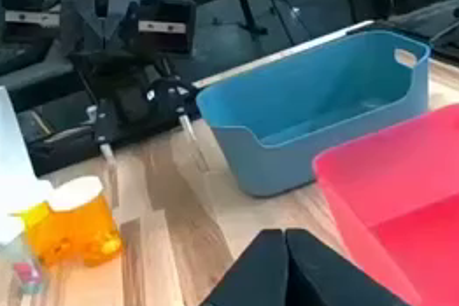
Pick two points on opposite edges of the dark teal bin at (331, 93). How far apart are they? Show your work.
True size ≈ 18.9 cm
Edges: (221, 148), (428, 71)
Size in pixels = √((428 − 221)² + (148 − 71)²) = 221 px
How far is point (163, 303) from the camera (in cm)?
41.0
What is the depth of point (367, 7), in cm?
287.9
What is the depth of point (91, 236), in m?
0.482
